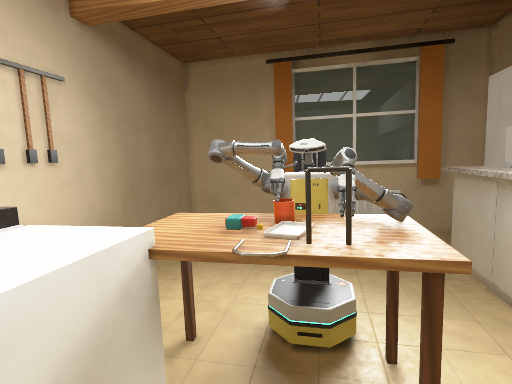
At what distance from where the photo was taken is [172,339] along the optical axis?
1.816 meters

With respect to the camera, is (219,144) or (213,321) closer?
(219,144)

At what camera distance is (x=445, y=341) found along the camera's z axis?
66.93 inches

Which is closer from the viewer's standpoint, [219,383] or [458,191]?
[219,383]

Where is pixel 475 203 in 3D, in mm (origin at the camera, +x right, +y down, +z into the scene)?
(1873, 98, 2498)

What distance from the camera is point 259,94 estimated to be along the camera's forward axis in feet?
14.064

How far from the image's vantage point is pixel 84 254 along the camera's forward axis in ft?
2.678

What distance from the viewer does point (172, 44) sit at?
3.748m

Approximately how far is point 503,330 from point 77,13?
3878 millimetres

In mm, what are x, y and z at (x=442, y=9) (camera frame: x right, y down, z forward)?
(1967, -1925, 3087)

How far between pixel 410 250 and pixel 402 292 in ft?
5.318

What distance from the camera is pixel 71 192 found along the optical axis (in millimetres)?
2482

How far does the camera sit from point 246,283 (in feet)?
8.490

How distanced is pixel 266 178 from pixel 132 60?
2.561m

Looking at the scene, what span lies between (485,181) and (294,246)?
2152 millimetres

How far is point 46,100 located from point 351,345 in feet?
8.984

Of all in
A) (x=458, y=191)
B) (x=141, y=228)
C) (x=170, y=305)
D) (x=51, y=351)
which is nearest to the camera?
(x=51, y=351)

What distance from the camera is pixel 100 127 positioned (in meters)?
2.813

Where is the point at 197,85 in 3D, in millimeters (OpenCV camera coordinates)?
(-895, -1630, 4479)

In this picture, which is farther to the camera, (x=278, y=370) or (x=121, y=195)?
(x=121, y=195)

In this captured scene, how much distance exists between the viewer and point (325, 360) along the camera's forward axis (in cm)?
158.0

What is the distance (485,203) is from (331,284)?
4.917ft

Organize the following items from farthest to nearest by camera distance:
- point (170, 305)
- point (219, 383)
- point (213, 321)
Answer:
point (170, 305)
point (213, 321)
point (219, 383)
